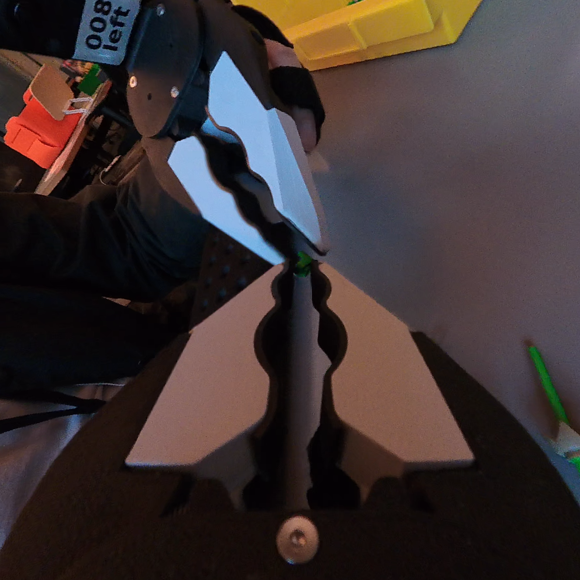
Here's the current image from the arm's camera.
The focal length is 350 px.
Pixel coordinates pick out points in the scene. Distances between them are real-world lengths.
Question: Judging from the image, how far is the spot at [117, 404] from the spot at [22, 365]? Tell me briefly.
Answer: About 31.6 cm.

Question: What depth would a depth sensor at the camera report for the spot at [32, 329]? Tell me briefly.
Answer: About 33.3 cm.

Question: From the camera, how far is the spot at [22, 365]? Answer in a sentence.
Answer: That's 32.0 cm.

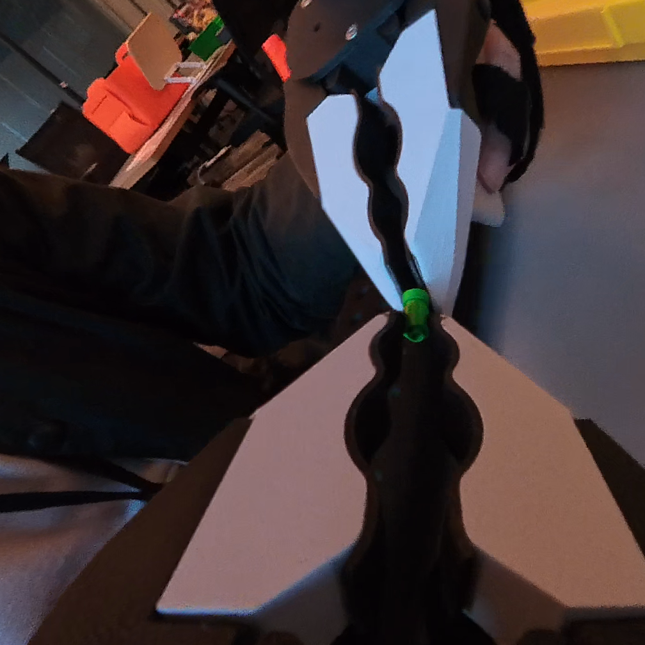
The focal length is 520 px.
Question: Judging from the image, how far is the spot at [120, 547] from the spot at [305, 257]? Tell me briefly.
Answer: About 31.2 cm.

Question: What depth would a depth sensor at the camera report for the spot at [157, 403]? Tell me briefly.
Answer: About 38.6 cm.

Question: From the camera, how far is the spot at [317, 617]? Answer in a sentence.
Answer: That's 6.7 cm.

